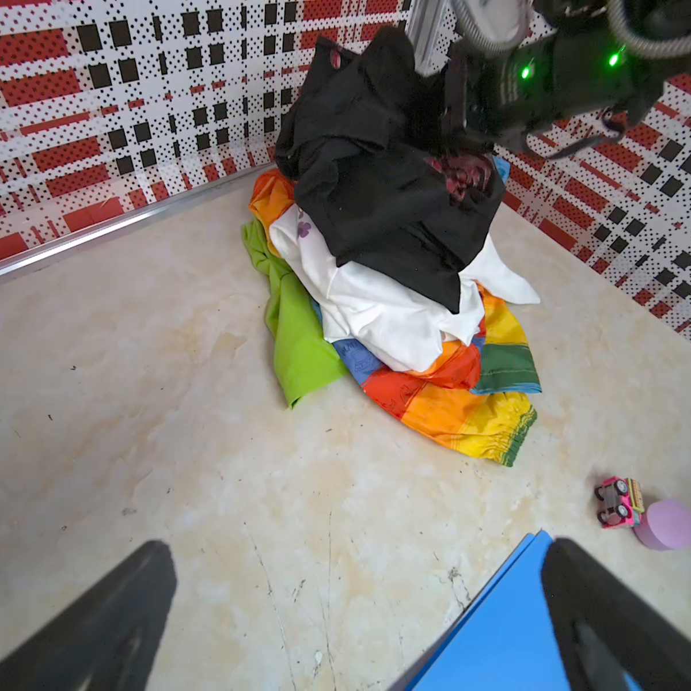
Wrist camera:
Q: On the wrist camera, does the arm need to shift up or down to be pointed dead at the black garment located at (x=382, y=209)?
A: up
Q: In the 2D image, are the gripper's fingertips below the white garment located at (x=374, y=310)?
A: yes
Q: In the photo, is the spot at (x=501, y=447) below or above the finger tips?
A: above
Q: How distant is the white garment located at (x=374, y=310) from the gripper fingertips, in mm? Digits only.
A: 294
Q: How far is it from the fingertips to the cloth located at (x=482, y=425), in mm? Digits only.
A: 344
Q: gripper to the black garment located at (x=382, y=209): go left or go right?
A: right
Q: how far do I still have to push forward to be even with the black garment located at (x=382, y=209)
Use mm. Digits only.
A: 279
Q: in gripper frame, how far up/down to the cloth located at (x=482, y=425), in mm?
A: down: 171
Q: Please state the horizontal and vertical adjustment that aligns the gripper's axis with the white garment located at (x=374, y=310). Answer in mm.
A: right: 23, down: 57
